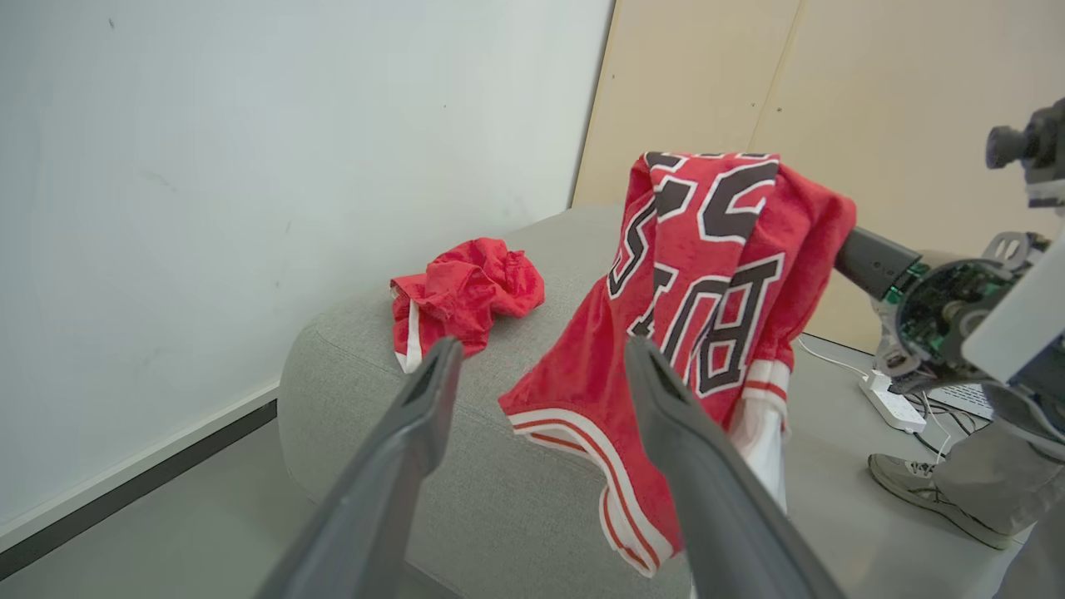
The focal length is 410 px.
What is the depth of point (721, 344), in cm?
18.7
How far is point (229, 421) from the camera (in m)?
0.64
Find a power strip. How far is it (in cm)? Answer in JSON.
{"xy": [893, 404], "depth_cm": 107.9}
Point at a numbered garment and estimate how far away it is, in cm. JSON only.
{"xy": [734, 227], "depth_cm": 17.9}
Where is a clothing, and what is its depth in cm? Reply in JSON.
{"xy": [482, 281], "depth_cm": 41.4}
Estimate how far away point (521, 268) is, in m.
0.48
